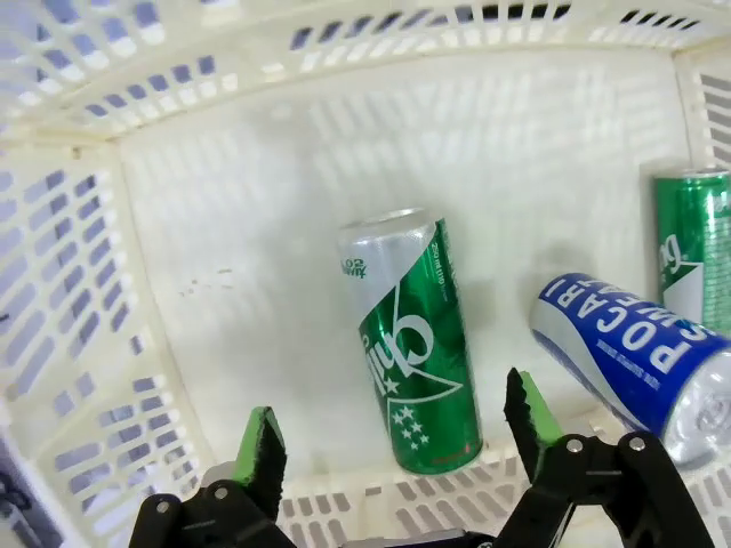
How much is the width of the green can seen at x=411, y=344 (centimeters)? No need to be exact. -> approx. 5 cm
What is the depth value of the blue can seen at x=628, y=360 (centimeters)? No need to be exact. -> approx. 13 cm
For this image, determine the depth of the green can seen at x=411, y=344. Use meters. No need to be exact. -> approx. 0.18 m
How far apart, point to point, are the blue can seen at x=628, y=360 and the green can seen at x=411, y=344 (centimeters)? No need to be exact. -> approx. 9 cm
